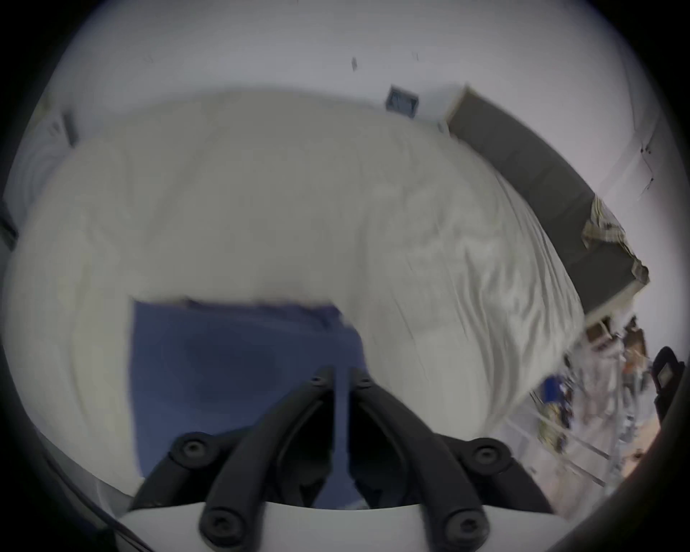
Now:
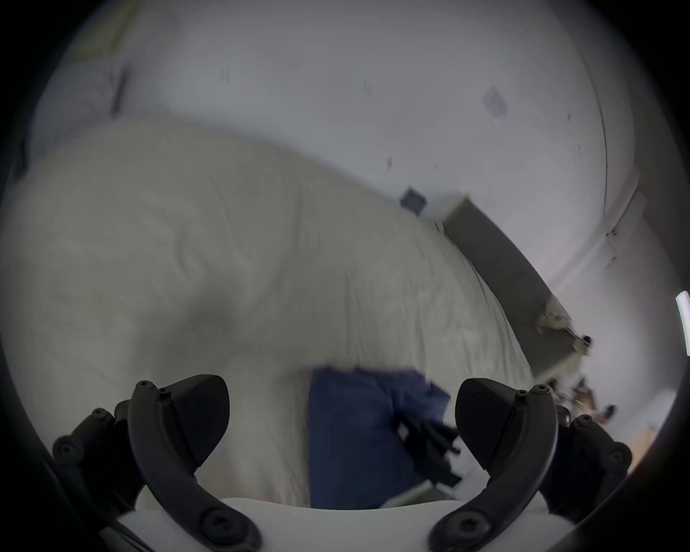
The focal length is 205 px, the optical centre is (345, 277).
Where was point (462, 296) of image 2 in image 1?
[470, 195]
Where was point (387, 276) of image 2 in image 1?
[315, 174]
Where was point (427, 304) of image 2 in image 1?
[390, 203]
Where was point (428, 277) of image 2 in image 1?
[404, 170]
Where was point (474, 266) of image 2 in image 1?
[492, 165]
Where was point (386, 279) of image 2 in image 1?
[310, 177]
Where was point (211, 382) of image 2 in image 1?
on the gripper
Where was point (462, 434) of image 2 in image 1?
on the gripper
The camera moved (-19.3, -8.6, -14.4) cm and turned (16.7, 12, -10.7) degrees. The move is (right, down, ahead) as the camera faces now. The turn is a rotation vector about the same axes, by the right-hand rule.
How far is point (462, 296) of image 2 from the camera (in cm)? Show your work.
Same point in image 1: (470, 195)
Lens distortion: too large to triangulate
Depth by eye: about 68.7 cm
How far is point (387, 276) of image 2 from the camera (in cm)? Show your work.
Same point in image 1: (315, 174)
Lens distortion: too large to triangulate
Depth by eye: about 47.6 cm
